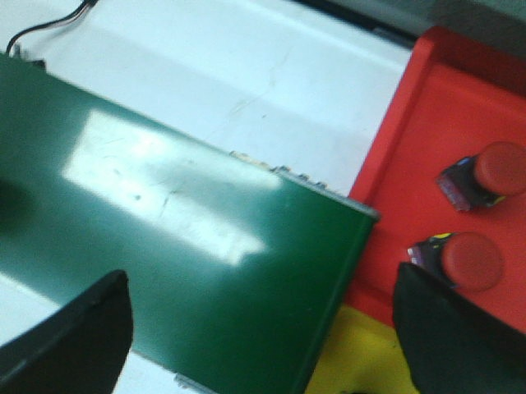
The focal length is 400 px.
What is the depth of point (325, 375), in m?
0.320
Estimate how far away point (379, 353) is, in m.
0.322
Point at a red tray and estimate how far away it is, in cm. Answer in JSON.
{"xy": [459, 102], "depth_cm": 35.9}
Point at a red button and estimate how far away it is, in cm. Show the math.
Position in the image: (472, 258)
Opposite edges: (441, 261), (503, 261)
Apparent span = 503 − 441 = 62 px
True span ≈ 3.8 cm
Depth = focal length × true span ÷ apparent span = 400 × 3.8 ÷ 62 = 24.5 cm
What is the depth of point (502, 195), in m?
0.280
